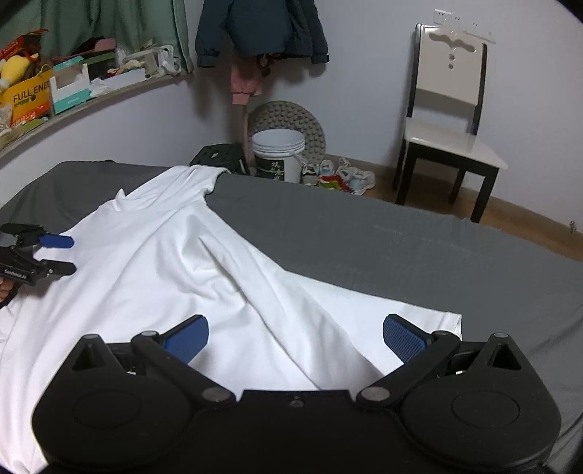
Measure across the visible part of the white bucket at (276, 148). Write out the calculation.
True span ≈ 20.6 cm
Opposite edges: (252, 150), (298, 157)
Apparent span = sqrt((298 - 252)^2 + (157 - 150)^2) = 47 px
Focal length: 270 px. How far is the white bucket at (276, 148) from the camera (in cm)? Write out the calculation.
Depth = focal length * true span / apparent span = 270 * 20.6 / 47 = 118.3 cm
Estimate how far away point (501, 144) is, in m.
1.016
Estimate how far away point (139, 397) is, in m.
0.049
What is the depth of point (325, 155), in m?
1.472
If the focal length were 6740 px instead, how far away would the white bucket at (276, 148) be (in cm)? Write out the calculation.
Depth = focal length * true span / apparent span = 6740 * 20.6 / 47 = 2954.1 cm
